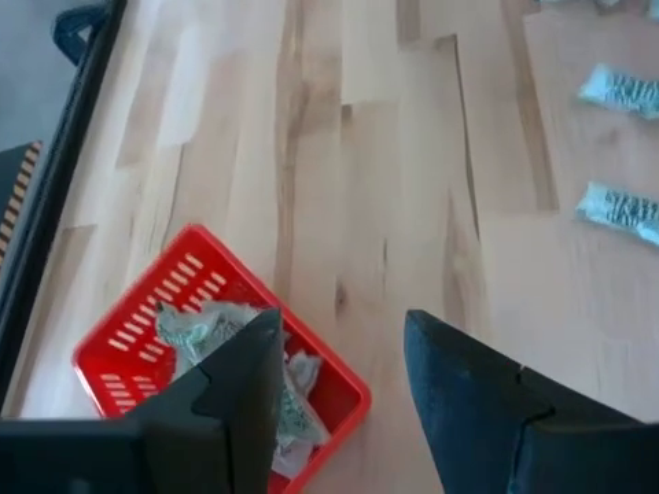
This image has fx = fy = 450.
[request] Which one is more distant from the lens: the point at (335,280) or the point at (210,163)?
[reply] point at (210,163)
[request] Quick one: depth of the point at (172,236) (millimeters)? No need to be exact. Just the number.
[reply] 342
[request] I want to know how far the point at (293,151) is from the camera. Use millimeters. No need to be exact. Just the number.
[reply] 336
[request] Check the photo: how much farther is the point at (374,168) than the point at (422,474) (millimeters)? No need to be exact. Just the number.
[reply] 83
